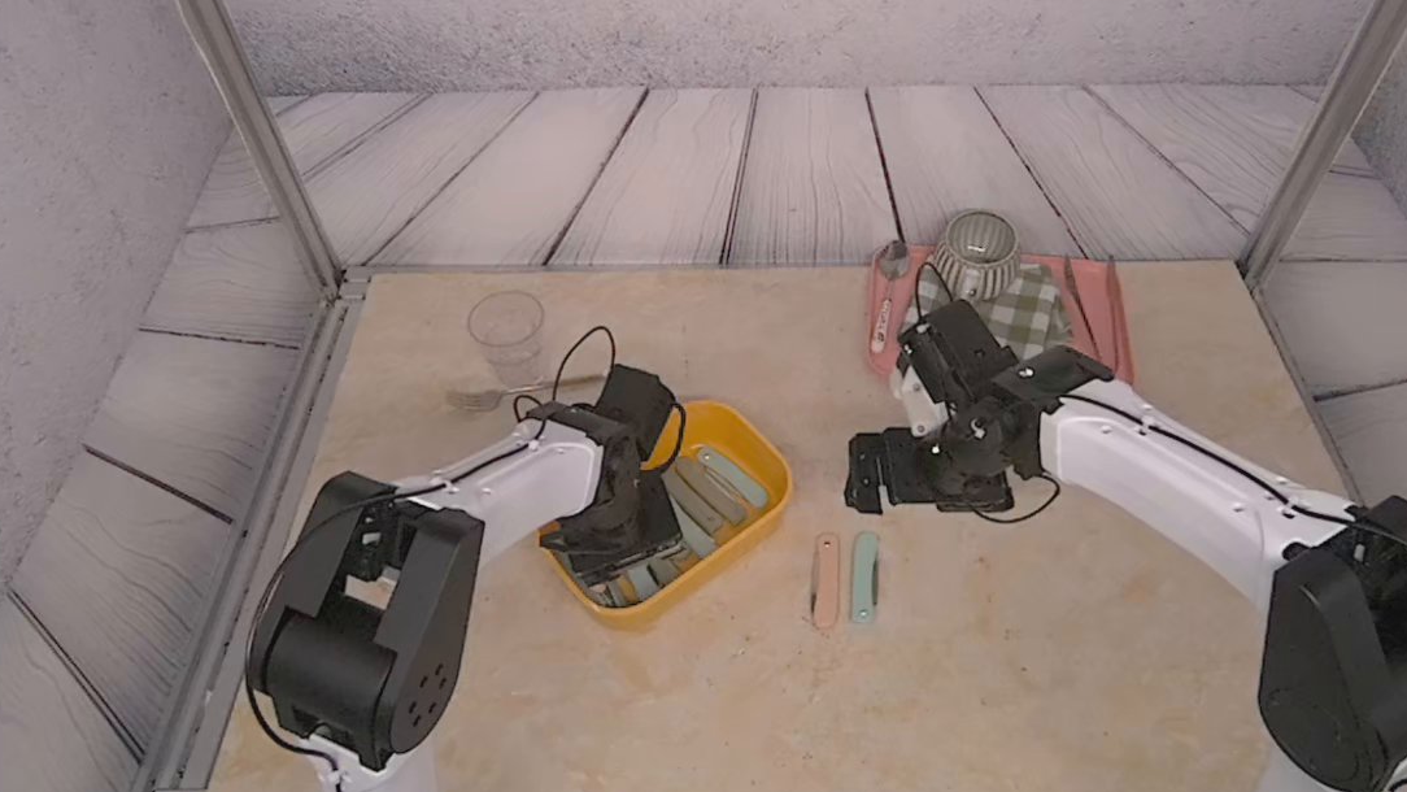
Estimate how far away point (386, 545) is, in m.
0.553
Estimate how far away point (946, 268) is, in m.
1.154
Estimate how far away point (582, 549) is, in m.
0.870
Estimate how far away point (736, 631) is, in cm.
93.5
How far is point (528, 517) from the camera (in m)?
0.623
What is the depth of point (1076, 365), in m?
0.661
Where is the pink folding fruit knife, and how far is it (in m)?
(824, 590), 0.951 m
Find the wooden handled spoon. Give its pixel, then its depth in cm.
(486, 400), 110.2 cm
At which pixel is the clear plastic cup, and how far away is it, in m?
(512, 323), 1.125 m
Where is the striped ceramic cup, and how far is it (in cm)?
(978, 251), 122.1 cm
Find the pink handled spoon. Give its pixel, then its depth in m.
(893, 256), 1.231 m
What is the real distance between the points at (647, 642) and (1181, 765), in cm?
48.4
